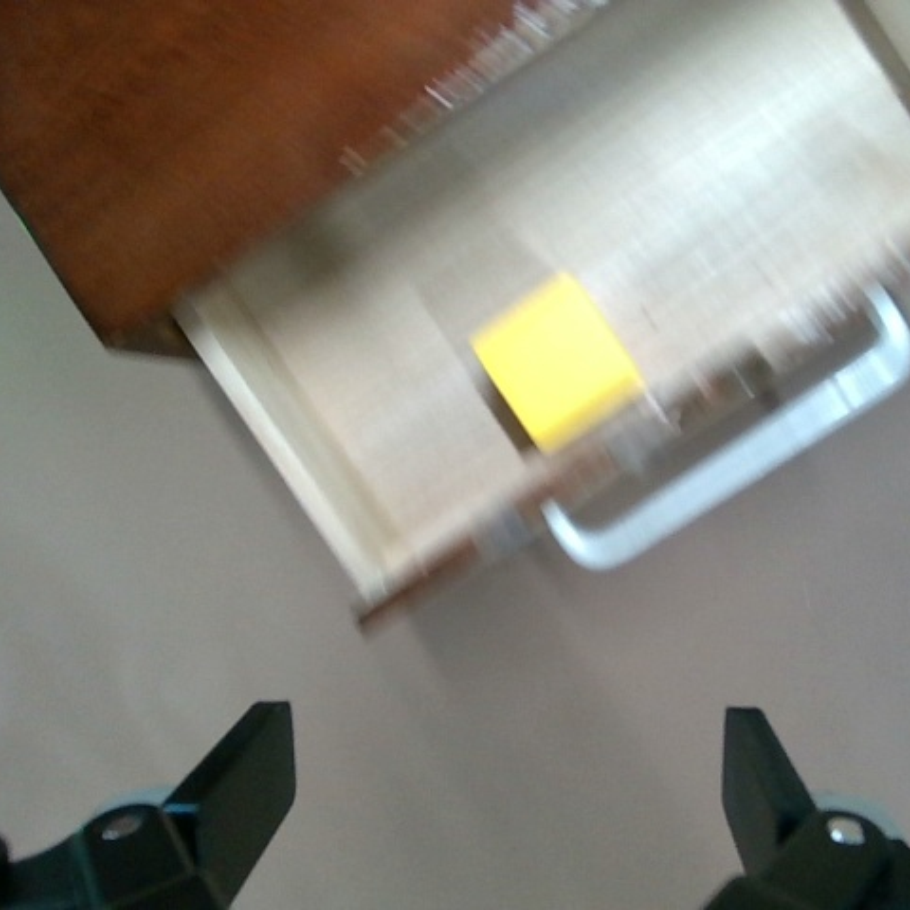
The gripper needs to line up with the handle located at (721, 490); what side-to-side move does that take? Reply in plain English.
About 3 inches to the right, I think.

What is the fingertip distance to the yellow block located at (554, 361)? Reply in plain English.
About 6 inches.

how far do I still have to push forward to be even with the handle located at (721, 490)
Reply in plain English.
6 inches ahead.

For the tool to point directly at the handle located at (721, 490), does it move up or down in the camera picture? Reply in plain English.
Move the hand up.

